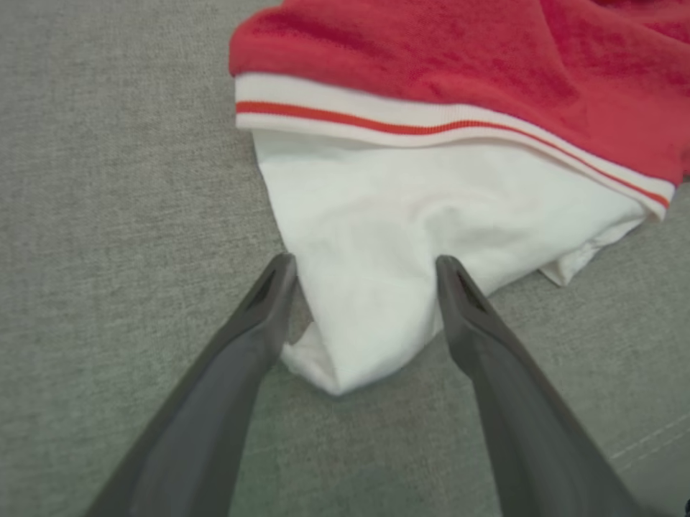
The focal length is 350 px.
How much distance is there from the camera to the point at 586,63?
15.1 cm

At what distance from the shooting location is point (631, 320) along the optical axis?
11.9cm

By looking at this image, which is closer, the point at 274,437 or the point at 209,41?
the point at 274,437

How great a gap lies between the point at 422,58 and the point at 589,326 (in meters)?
0.108

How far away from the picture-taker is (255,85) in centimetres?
10.2

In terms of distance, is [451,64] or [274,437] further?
[451,64]

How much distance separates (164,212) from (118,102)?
0.165 ft

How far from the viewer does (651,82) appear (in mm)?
151

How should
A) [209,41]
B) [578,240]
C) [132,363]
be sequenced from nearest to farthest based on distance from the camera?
1. [132,363]
2. [578,240]
3. [209,41]

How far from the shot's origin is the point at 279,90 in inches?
4.11

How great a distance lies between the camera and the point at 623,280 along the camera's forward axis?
12.3 centimetres

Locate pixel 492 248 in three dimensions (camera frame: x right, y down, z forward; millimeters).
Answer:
(46, -3, 107)

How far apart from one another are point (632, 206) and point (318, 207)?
0.110m

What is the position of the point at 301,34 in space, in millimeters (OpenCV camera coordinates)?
(-13, -68, 103)

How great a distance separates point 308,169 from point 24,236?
8.4 cm

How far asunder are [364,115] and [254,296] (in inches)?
2.83

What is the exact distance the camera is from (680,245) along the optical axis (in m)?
0.133

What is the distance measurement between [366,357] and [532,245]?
0.064 meters

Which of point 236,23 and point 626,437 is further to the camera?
point 236,23

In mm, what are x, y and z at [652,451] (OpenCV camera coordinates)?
(99, 62, 107)

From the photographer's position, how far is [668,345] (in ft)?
0.389

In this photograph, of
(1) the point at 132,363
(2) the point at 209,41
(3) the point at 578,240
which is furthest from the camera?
(2) the point at 209,41

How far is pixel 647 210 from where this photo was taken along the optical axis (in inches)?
4.72
